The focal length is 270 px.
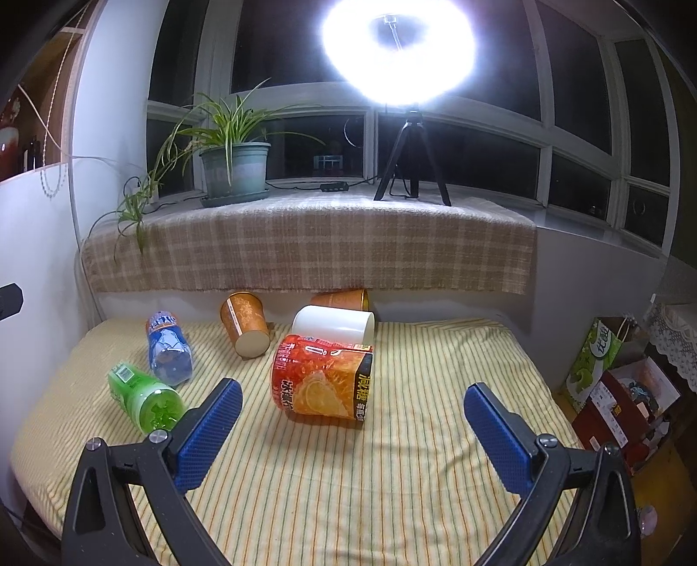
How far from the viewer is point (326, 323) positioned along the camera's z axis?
1.044 feet

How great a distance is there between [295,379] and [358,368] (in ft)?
0.19

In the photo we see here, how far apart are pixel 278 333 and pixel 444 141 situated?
3.479ft

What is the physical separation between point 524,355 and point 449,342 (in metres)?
0.12

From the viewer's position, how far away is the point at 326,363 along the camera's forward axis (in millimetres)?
234

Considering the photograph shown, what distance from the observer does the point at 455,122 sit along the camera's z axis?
0.90 meters

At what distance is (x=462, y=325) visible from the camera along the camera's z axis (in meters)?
0.41

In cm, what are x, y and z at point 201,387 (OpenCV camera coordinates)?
(-18.5, 10.7, 28.7)

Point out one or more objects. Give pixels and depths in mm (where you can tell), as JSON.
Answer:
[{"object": "green carton", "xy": [597, 362]}, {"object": "blue cup", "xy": [168, 351], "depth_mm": 266}, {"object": "green cup", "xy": [146, 399], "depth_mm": 191}, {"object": "orange paper cup", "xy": [244, 322], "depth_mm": 329}, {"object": "red-orange cup", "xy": [323, 377], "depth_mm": 229}, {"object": "white cup", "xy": [333, 325], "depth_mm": 317}]

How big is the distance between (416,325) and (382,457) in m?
0.23

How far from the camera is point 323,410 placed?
234 millimetres

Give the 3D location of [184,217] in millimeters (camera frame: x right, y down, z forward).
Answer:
(-268, -135, 359)

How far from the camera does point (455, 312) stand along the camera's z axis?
16.87 inches

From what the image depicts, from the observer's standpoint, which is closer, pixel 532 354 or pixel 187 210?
pixel 187 210

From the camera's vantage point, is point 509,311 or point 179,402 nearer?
point 179,402

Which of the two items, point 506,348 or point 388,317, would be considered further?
point 388,317

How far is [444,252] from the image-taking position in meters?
0.38

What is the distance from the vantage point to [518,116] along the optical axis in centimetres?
84.4
